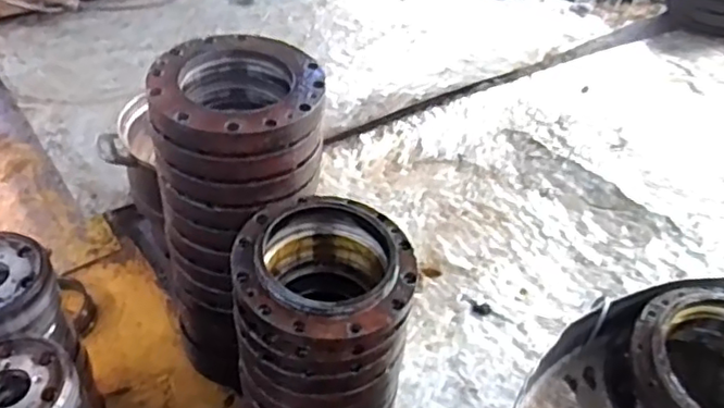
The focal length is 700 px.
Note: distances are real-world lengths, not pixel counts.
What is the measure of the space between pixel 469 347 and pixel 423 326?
8.1cm

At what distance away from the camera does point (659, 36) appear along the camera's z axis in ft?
6.117

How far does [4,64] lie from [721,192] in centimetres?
158.5

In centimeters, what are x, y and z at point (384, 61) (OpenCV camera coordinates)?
(5.6, -35.7, 175.0)

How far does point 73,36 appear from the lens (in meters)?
1.722

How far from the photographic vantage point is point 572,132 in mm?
1545

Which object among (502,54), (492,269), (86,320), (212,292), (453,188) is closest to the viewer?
(212,292)

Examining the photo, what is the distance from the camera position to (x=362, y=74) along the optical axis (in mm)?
1695

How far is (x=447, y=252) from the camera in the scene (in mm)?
1275

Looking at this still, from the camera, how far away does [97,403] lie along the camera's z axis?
3.254 feet

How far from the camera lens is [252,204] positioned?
31.31 inches

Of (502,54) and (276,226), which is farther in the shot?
(502,54)

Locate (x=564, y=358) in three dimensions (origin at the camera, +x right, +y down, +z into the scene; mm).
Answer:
(216, 164, 744)

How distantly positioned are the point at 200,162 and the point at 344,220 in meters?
0.169

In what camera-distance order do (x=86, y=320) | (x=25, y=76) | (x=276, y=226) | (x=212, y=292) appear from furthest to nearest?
1. (x=25, y=76)
2. (x=86, y=320)
3. (x=212, y=292)
4. (x=276, y=226)

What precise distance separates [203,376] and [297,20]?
110.3cm

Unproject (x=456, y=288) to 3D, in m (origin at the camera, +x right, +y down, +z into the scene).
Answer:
(0.163, 0.147, 1.208)

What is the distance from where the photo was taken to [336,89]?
1.627 meters

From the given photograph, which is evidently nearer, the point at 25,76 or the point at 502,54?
the point at 25,76

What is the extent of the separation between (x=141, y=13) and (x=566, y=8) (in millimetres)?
1183

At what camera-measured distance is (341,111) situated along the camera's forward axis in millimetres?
1558

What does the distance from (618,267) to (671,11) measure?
3.304 ft

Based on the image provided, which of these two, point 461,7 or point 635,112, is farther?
point 461,7
